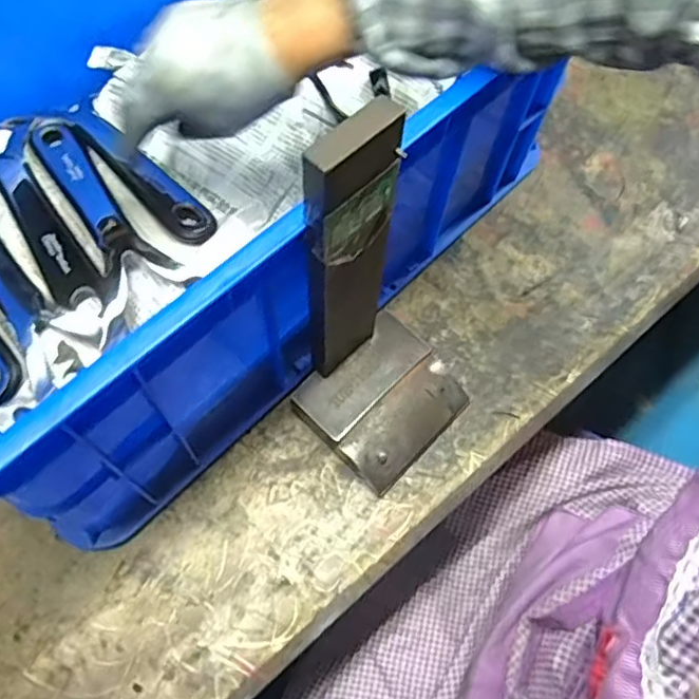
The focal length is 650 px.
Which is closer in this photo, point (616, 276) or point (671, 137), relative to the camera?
point (616, 276)

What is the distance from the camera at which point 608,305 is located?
53.3 centimetres

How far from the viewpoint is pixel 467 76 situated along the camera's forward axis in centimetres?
35.2

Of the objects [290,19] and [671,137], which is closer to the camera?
[290,19]

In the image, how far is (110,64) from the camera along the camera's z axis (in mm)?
539

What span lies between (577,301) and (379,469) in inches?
8.75

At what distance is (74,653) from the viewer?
423mm

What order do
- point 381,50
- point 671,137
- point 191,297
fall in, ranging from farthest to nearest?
point 671,137, point 381,50, point 191,297

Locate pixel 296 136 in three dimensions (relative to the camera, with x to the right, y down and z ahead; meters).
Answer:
(-0.044, -0.177, 0.527)

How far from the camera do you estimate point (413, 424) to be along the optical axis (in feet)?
1.515

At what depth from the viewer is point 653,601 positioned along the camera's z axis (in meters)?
0.299

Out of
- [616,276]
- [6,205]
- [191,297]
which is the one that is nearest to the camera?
[191,297]

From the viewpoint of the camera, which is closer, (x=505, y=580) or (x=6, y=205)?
(x=6, y=205)

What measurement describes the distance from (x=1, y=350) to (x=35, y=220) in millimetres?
100

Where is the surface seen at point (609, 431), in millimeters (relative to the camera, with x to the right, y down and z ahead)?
(527, 161, 1318)

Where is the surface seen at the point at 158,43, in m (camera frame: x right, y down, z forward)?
(-0.109, -0.176, 0.361)

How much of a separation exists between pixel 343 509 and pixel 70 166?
0.321 metres

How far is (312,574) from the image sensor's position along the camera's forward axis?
444 mm

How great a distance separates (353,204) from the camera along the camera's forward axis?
294 millimetres

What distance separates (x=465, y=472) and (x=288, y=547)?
0.439 feet

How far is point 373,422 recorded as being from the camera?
453 mm

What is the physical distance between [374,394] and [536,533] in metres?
0.245

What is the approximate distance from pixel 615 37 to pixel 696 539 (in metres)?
0.255
